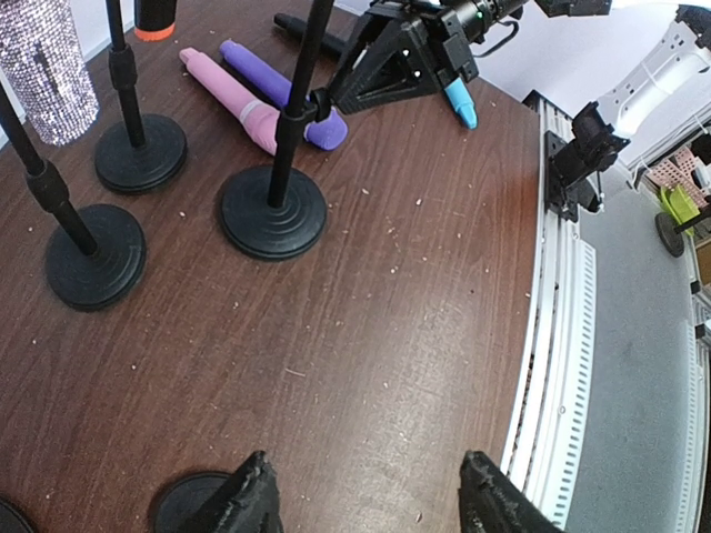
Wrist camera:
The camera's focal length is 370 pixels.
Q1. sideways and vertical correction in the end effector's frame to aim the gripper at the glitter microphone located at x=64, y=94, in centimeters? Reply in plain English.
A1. Move the gripper 13.7 centimeters left and 11.3 centimeters up.

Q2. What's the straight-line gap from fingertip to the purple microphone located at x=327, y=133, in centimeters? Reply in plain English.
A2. It measures 38.1 centimeters.

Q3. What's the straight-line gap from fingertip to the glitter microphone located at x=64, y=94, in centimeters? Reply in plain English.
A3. It measures 19.4 centimeters.

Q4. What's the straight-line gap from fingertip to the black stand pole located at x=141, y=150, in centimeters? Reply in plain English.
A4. It measures 39.0 centimeters.

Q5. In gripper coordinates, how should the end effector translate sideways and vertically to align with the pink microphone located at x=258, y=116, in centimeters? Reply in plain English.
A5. The sideways and vertical offset from the gripper's axis to the pink microphone located at x=258, y=116 is 12.3 centimeters left and 9.4 centimeters up.

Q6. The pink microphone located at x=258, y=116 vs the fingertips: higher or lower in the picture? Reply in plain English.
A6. The pink microphone located at x=258, y=116 is higher in the picture.

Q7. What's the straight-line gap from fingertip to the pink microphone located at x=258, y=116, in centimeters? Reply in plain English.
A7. It measures 38.4 centimeters.

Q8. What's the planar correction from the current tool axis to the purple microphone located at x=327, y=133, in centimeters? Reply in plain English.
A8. The sideways and vertical offset from the gripper's axis to the purple microphone located at x=327, y=133 is 4.8 centimeters left and 7.0 centimeters up.

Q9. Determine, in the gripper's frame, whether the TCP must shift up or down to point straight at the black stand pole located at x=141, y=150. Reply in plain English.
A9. To aim directly at the black stand pole located at x=141, y=150, the end effector must shift, in its own frame, up.

